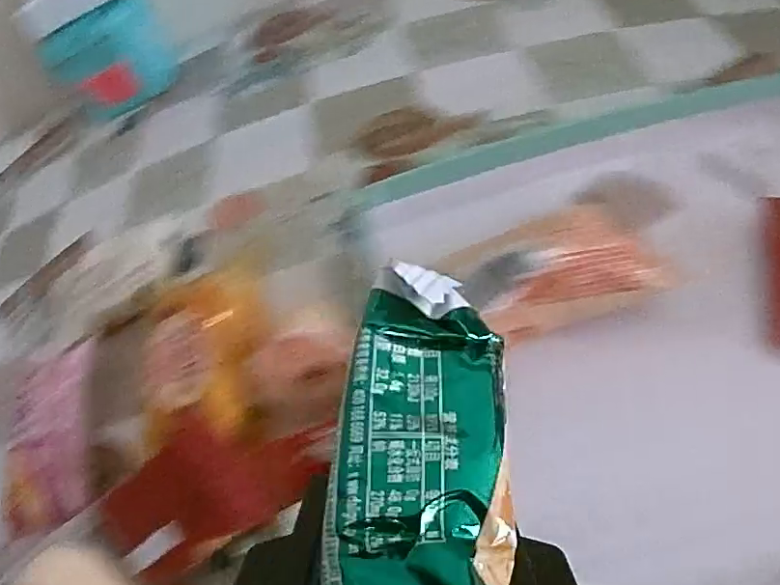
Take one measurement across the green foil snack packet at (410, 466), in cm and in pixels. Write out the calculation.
True size ≈ 2.7 cm
Edge pixels: (335, 454), (508, 482)
Size in the image = √((508 - 335)² + (482 - 454)²) = 175 px
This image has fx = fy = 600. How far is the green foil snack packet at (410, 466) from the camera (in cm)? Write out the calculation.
Distance = focal length × true size / size in the image = 600 × 2.7 / 175 = 9.3 cm
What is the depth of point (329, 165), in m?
0.321
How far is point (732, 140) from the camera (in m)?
0.259
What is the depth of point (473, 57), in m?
0.336
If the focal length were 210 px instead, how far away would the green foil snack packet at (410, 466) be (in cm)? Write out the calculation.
Distance = focal length × true size / size in the image = 210 × 2.7 / 175 = 3.2 cm
